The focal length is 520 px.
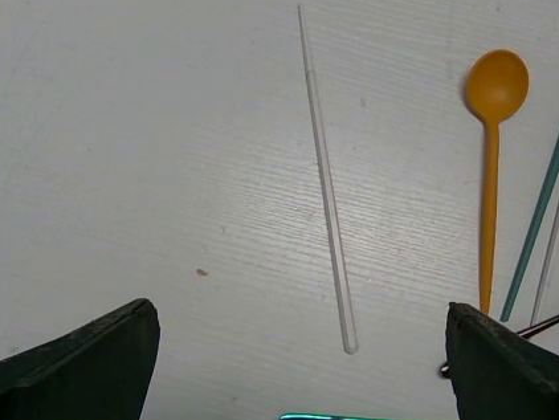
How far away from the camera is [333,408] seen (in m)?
0.31

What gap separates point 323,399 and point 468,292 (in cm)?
11.4

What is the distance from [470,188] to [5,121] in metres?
0.30

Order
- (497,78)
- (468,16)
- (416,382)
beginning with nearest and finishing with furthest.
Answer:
(416,382) < (497,78) < (468,16)

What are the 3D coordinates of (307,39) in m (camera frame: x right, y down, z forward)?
(0.020, -0.114, 0.358)

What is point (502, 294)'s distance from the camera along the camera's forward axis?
0.32m

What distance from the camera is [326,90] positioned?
1.151 ft

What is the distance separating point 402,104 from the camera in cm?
34.9

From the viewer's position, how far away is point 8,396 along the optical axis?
8.1 centimetres

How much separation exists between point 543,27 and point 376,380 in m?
0.27

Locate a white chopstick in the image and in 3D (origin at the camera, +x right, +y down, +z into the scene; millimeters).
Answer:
(326, 196), at (30, -8, 333)

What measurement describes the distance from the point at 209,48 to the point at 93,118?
8.8 cm

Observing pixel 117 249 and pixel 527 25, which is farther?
pixel 527 25

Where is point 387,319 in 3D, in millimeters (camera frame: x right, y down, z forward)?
(68, 69, 320)

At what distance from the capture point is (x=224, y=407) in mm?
310

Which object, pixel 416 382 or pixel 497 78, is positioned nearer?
pixel 416 382

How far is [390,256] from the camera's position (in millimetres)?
328

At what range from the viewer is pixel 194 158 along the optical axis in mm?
342
